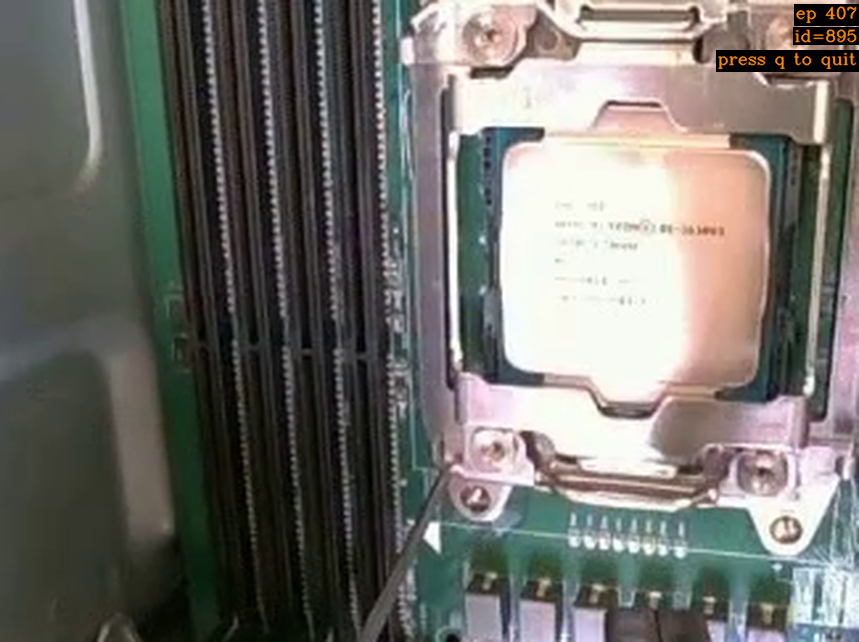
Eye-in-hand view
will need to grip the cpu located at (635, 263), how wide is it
4.4 cm
